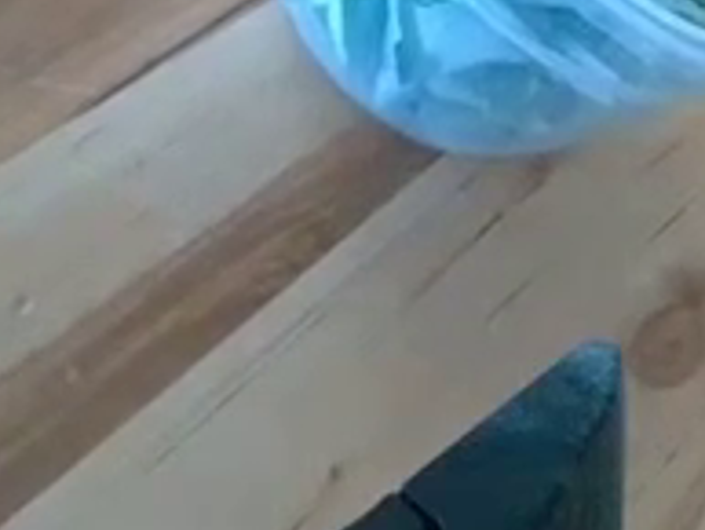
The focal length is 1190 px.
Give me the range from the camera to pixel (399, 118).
9.4 inches
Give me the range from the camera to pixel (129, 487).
8.1 inches
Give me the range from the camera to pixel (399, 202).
9.5 inches
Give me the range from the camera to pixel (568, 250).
10.1 inches
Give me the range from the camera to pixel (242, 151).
9.0 inches
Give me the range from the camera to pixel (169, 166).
8.8 inches
